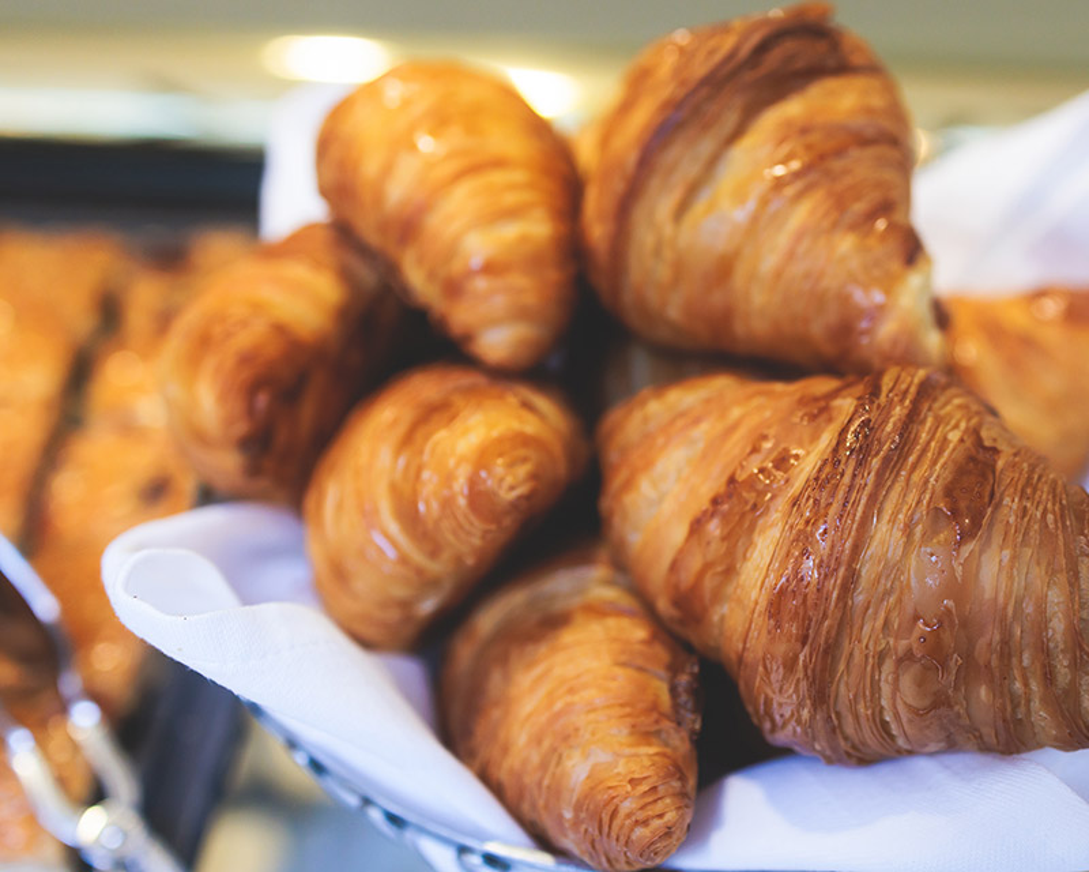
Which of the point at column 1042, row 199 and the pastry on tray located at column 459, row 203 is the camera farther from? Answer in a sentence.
The point at column 1042, row 199 is further away.

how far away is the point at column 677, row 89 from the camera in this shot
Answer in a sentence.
The point at column 677, row 89 sits about 36.9 centimetres away.

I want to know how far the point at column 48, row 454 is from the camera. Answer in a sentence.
I'd say 52.7 centimetres.

